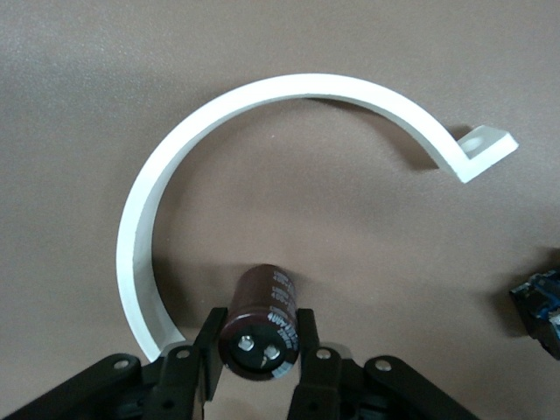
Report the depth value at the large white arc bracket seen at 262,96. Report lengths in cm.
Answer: Roughly 12.4 centimeters.
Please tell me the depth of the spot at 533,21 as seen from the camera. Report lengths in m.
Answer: Roughly 0.143 meters.
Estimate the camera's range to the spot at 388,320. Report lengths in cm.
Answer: Roughly 17.6 centimeters.
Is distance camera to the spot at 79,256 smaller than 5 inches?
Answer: No.
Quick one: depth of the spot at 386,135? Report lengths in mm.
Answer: Roughly 152 millimeters.
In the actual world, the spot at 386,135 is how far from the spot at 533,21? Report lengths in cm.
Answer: Roughly 7.6 centimeters.
